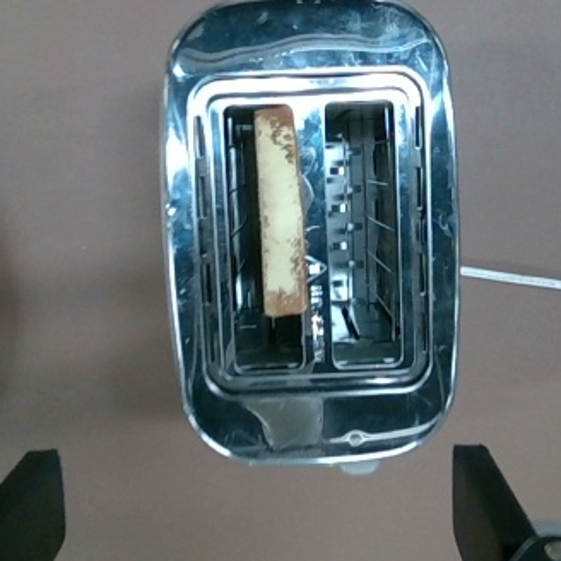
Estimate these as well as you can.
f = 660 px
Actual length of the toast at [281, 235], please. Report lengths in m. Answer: That's around 0.104 metres.
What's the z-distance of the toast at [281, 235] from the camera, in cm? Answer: It's roughly 32.3 centimetres from the lens.
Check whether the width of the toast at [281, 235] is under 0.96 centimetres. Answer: no
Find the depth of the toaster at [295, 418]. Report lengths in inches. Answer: Its depth is about 13.9 inches.
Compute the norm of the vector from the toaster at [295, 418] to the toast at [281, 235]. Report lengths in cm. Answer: It's about 10.3 centimetres.
